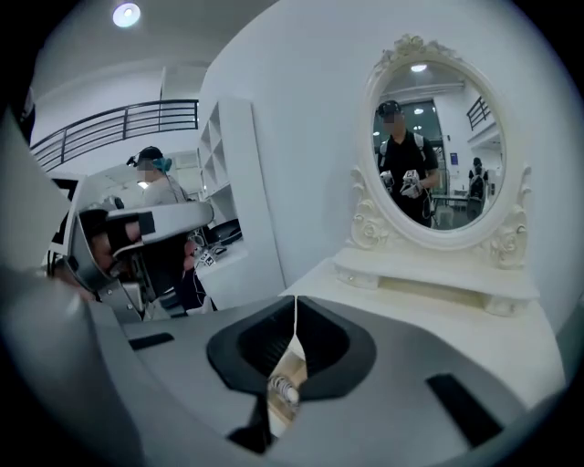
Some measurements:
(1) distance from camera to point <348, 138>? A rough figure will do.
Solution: 0.47 m
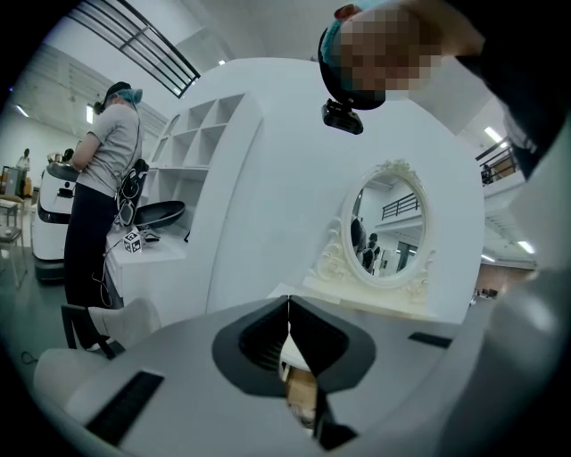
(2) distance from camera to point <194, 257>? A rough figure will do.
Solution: 0.68 m
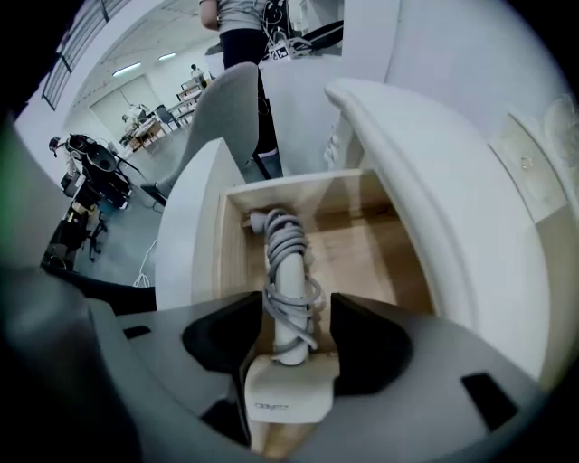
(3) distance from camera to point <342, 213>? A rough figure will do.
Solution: 0.19 m
